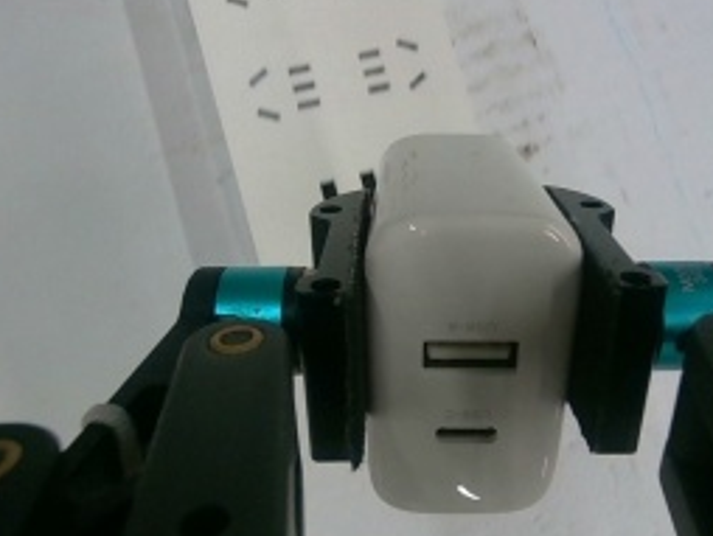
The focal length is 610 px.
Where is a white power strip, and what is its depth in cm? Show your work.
Location: (290, 35)
Edges: (218, 107), (449, 45)
Apparent size = √((449 - 218)² + (107 - 45)²) = 239 px
True size ≈ 8.3 cm
Distance = focal length × true size / apparent size = 610 × 8.3 / 239 = 21.2 cm
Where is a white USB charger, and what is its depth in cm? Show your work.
Location: (464, 318)
Edges: (371, 324), (574, 324)
Apparent size = 574 - 371 = 203 px
True size ≈ 3.0 cm
Distance = focal length × true size / apparent size = 610 × 3.0 / 203 = 9.0 cm
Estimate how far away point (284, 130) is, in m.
0.206
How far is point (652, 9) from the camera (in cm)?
26.5
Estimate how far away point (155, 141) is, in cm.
22.9
